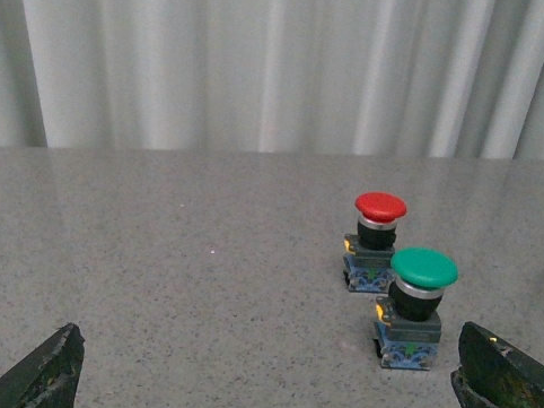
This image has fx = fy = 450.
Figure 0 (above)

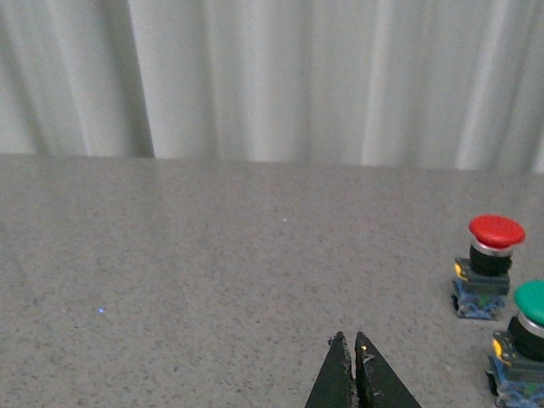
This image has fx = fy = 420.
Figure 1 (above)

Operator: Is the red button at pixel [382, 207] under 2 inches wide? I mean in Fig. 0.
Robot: Yes
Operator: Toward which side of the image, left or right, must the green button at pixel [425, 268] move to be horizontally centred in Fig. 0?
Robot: Left
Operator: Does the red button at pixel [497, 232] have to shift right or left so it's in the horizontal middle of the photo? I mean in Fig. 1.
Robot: Left
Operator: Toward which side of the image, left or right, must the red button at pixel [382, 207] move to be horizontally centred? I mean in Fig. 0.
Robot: Left
